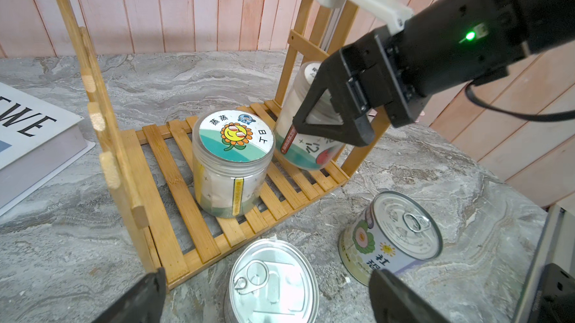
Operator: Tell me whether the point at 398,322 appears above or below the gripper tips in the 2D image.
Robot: Below.
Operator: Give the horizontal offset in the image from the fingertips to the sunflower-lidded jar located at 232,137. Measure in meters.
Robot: Left: 0.033 meters.
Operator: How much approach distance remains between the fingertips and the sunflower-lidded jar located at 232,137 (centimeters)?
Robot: 13.0 centimeters.
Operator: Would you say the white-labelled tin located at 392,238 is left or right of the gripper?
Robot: Right.
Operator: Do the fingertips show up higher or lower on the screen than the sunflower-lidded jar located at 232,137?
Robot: Lower.
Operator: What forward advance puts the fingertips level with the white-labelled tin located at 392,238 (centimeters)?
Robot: 9.0 centimeters.
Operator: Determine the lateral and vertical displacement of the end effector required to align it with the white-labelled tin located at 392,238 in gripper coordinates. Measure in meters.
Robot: Right: 0.121 meters; down: 0.074 meters.
